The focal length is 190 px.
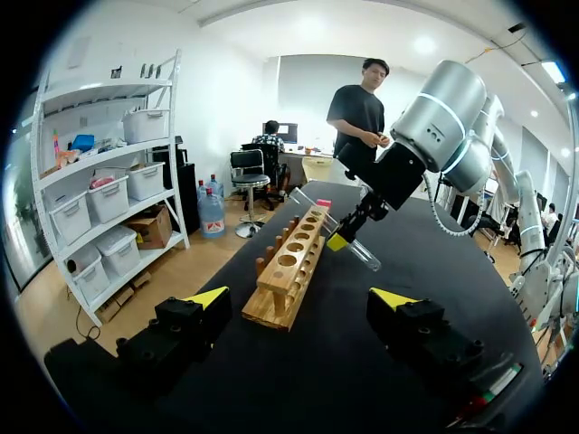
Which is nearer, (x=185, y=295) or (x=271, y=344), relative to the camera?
(x=271, y=344)

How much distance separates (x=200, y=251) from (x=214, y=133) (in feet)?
5.03

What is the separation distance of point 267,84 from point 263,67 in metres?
0.39

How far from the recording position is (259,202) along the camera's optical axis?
8.820 feet

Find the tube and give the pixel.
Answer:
[360,253]

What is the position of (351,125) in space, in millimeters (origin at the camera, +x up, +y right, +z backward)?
(606, 335, -1065)

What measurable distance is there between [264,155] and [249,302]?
2.12 m

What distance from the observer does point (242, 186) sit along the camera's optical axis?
160.4cm

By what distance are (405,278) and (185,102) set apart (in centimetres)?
233.0

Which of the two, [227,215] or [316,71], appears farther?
[316,71]

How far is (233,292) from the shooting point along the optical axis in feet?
0.89

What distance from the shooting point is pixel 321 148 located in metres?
2.79

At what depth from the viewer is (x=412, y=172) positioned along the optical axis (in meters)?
0.22

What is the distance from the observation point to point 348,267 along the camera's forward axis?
13.73 inches

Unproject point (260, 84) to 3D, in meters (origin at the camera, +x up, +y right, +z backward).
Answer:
(2.306, -0.648, -2.574)

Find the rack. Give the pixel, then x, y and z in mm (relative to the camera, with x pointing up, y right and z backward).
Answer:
(287, 268), at (-54, -13, -209)

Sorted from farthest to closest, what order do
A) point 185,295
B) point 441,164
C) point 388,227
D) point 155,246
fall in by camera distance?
1. point 155,246
2. point 185,295
3. point 388,227
4. point 441,164

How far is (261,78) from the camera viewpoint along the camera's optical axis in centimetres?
252.8

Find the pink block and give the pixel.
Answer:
(324, 203)

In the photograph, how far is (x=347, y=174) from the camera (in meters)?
0.27
